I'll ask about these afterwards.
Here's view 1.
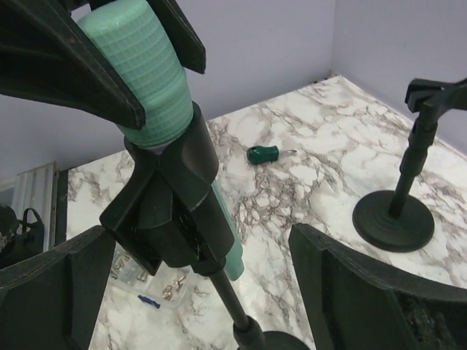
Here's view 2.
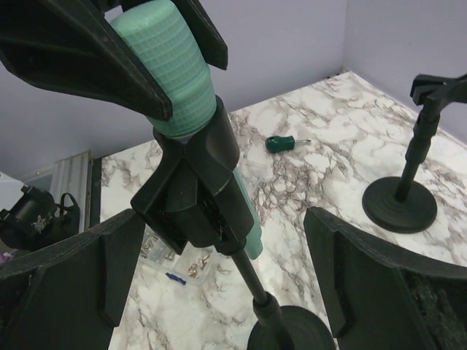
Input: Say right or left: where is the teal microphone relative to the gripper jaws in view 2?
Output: left
